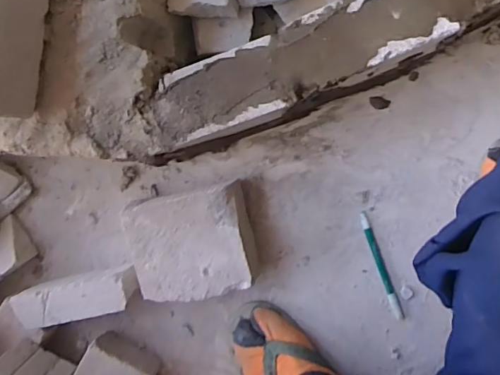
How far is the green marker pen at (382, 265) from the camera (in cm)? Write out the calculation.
Opposite edges: (361, 211), (400, 319)
Real span across the line of sight ≈ 15.2 cm
Span in pixels = √((400 − 361)² + (319 − 211)²) = 115 px
Focal length ≈ 490 px
Depth = focal length × real span ÷ span in pixels = 490 × 15.2 ÷ 115 = 64.8 cm
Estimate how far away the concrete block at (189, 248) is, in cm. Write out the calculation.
Opposite edges: (132, 262), (253, 233)
Real span across the line of sight ≈ 16.2 cm
Span in pixels = √((253 − 132)² + (262 − 233)²) = 124 px
Depth = focal length × real span ÷ span in pixels = 490 × 16.2 ÷ 124 = 64.0 cm
